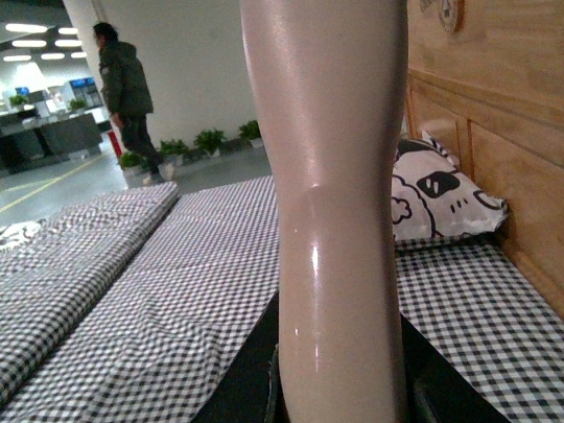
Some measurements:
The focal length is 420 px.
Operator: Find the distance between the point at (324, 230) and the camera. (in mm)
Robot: 77 millimeters.
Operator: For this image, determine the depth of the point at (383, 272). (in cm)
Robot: 7.5 centimeters.
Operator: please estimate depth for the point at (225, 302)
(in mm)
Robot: 927 millimeters.
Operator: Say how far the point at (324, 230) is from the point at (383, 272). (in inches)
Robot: 0.5 inches.
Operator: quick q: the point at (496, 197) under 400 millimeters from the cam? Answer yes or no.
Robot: No.
